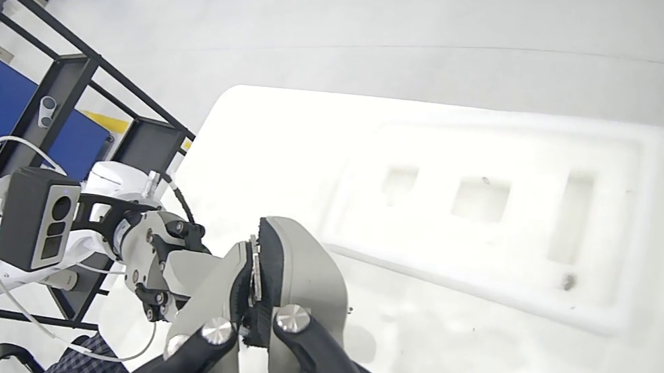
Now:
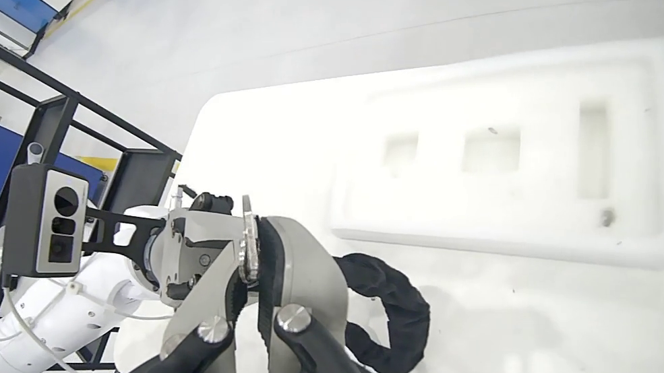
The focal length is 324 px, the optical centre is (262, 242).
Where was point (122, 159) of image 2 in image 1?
[132, 126]
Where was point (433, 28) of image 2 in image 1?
[460, 52]
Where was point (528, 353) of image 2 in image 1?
out of view
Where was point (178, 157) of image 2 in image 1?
[189, 135]
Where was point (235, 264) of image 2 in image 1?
moved
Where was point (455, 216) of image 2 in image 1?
[436, 253]
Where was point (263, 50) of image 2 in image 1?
[290, 40]
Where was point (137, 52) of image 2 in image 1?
[163, 15]
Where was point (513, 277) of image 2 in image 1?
[476, 316]
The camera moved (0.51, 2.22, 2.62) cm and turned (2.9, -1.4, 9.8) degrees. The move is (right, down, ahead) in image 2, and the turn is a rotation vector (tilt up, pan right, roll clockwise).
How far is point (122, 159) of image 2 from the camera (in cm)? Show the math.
Same point in image 1: (132, 126)
Lens distortion: small
Corrected for the turn = (132, 126) rotated by (-2.9, 1.4, -9.8) degrees = (127, 168)
Disparity in y = 168 - 159 = 9 px, too small to triangulate
Depth by eye ≈ 130.4 cm
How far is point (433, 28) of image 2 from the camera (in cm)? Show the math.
Same point in image 1: (460, 52)
Lens distortion: too large to triangulate
Depth by eye ≈ 108.1 cm
